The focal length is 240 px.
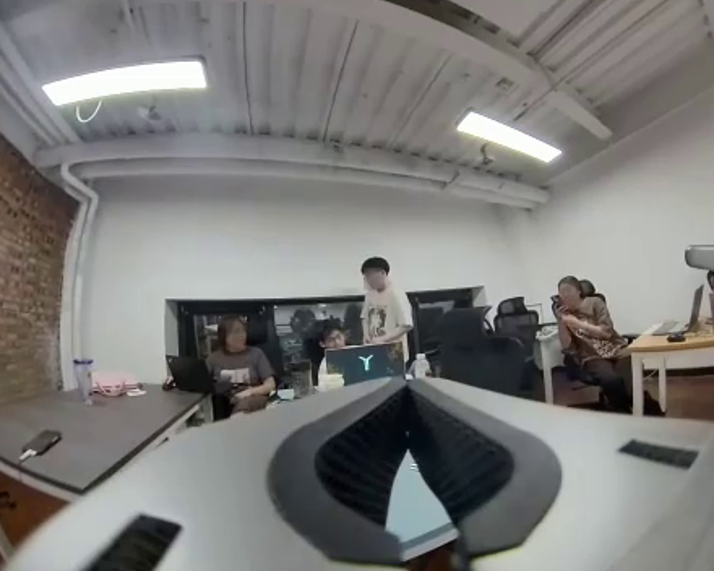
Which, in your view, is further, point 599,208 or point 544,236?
point 544,236

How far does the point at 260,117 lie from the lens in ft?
5.778

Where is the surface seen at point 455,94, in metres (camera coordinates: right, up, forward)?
(0.767, 1.546, 1.539)

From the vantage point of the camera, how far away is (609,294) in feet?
5.874

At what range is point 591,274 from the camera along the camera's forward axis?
1959 millimetres

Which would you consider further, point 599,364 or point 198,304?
point 198,304

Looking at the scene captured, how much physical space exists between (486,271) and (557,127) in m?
1.838

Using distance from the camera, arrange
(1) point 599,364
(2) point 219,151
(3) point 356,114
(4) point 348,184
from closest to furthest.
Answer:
(1) point 599,364, (2) point 219,151, (3) point 356,114, (4) point 348,184

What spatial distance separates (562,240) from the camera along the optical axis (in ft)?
7.378

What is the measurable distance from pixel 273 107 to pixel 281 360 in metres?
2.203

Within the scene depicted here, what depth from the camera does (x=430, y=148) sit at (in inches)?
88.78

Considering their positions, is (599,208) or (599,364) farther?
(599,208)

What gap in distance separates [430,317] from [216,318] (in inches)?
88.07

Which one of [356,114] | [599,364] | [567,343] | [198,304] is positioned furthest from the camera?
[198,304]

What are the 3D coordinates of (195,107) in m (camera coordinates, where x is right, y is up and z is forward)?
(-1.350, 1.383, 1.522)

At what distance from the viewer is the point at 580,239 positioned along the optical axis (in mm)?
2048

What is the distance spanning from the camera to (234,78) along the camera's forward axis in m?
1.331

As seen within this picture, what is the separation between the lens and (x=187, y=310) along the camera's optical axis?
2.109 meters

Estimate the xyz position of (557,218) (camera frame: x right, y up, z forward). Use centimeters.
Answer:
(236.6, 76.6, 227.4)

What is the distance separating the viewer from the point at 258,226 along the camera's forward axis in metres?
2.165

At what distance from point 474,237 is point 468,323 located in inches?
91.75

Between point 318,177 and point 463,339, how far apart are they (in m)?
1.678

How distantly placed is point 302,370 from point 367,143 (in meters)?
2.167
